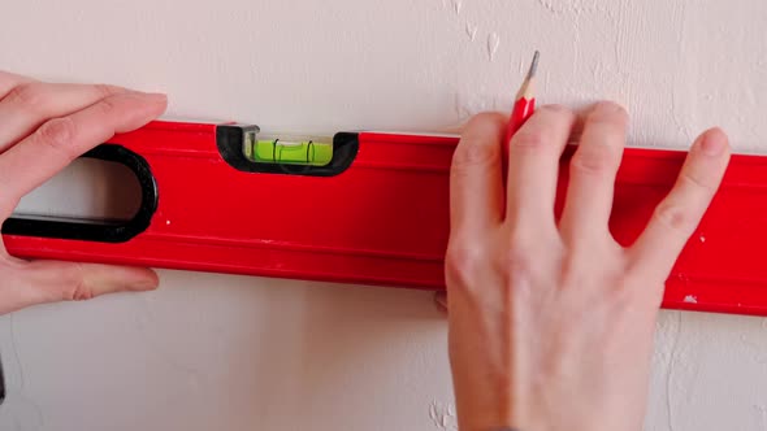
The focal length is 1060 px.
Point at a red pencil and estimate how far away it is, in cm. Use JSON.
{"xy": [521, 104], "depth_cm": 40.8}
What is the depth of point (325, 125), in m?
0.467
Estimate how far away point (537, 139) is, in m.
0.401
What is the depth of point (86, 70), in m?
0.483
